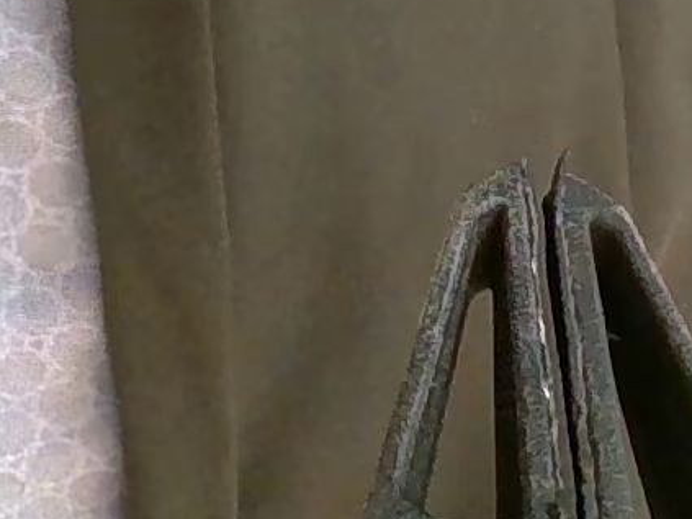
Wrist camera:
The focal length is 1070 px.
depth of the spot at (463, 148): 7 in.
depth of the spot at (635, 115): 8 in.
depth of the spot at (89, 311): 6 in.
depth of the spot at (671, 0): 7 in.
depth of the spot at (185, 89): 6 in.
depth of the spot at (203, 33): 6 in.
